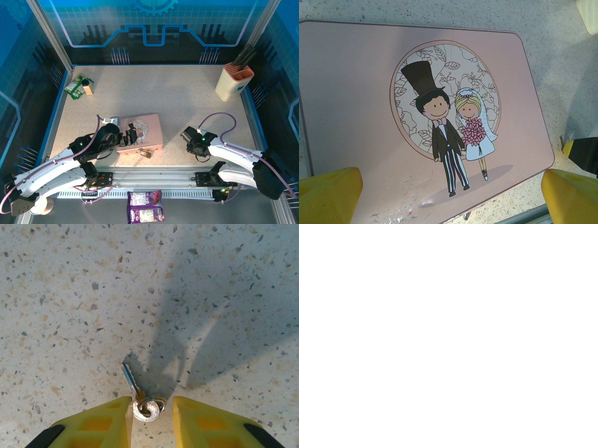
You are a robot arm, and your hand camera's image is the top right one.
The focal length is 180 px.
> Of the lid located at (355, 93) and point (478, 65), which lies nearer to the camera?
lid located at (355, 93)
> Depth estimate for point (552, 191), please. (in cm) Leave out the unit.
8.5
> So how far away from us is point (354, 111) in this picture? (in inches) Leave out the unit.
5.2
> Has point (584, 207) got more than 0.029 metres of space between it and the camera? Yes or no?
yes
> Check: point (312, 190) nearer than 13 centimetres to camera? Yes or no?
yes
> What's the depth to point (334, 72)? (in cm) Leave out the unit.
13.1
